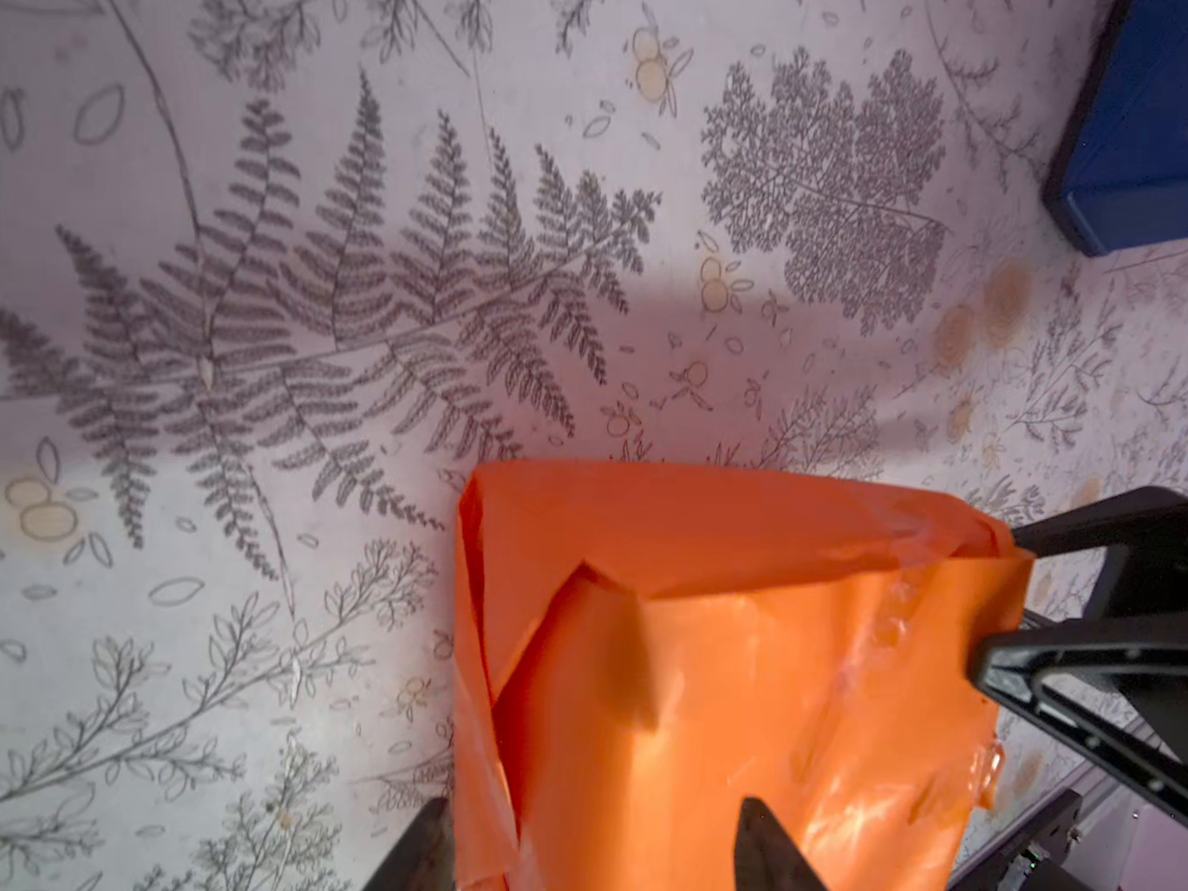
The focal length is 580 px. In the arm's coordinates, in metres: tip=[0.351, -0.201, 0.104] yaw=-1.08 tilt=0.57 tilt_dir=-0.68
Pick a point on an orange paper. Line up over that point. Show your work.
Orange paper: pixel (717, 631)
Going straight down, the gripper lands at: (449, 610)
Gap right in the picture ≈ 0.031 m
Gap up in the picture ≈ 0.020 m, ignoring height (the point only appears below the landing spot because of the viewpoint)
Picture right, in the arm's axes = (cos(yaw), sin(yaw)) = (cos(-1.08), sin(-1.08)) = (0.471, -0.882)
Picture up, in the arm's axes = (-sin(yaw), cos(yaw)) = (0.882, 0.471)
Move = gap right × picture right + gap up × picture up = 0.031 × (0.471, -0.882) + 0.020 × (0.882, 0.471) = (0.032, -0.018) m
New position = tip + move = (0.351, -0.201) + (0.032, -0.018) = (0.383, -0.219) m
Distance to move = √(0.032² + (-0.018)²) = 0.037 m
Lined up before moving (within 0.02 m)? 0.037 ≥ 0.02, so no
